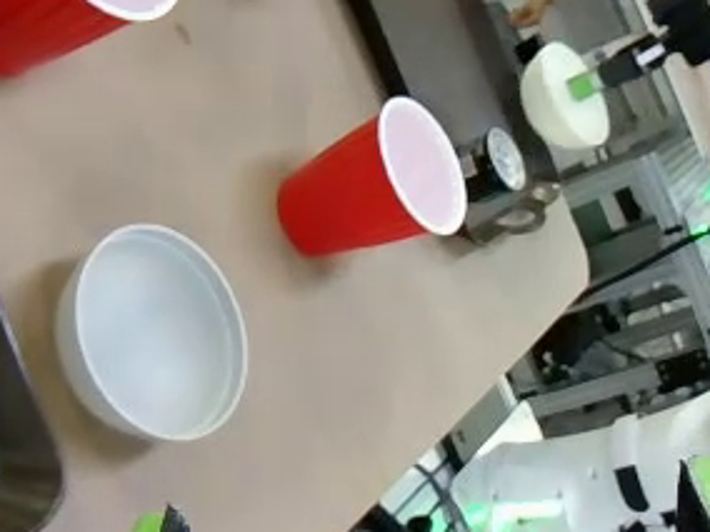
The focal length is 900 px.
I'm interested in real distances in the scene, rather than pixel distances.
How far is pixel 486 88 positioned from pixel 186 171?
1.641 feet

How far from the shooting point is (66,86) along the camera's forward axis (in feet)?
1.593

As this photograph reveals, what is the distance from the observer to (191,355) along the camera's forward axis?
492 mm

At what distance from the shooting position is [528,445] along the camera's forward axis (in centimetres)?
105.8

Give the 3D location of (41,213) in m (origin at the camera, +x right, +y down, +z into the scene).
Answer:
(-0.164, -0.025, 0.452)

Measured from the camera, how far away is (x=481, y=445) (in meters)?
1.105

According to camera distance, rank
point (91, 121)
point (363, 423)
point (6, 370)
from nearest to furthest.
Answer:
point (6, 370) → point (91, 121) → point (363, 423)

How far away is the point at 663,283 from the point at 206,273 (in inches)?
79.39

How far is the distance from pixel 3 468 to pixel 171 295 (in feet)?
0.482

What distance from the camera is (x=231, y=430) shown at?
0.529 m

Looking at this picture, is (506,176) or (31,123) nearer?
(31,123)

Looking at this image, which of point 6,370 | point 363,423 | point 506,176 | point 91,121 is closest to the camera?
point 6,370

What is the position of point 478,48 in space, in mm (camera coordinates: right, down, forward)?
(137, -241, 975)

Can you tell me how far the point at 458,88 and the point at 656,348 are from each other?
1.759 metres

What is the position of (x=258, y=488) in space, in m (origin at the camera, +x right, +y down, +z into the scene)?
(-0.059, 0.135, 0.535)

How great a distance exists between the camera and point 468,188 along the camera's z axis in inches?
32.01

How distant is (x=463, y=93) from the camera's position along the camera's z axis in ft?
2.983

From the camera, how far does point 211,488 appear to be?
503 millimetres

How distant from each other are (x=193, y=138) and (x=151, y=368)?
0.537 ft

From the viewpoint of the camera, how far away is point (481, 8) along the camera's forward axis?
0.969 m

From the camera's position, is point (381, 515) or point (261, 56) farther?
point (381, 515)

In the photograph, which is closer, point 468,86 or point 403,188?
point 403,188

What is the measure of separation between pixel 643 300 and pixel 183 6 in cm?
210.5
